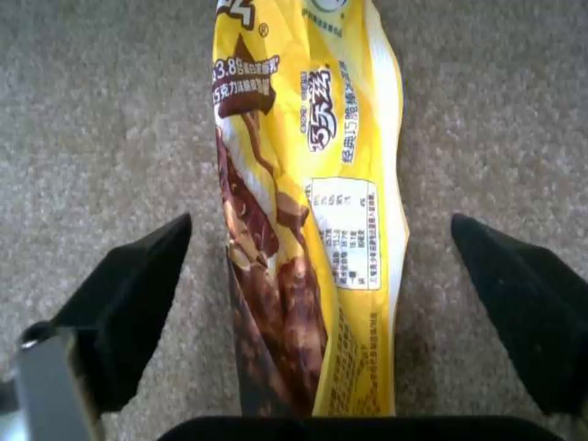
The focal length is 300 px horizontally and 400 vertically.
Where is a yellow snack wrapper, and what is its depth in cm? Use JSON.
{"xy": [307, 84], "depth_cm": 12.1}
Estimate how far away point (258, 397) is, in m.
0.094
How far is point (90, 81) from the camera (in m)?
0.163
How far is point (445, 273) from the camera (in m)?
0.118
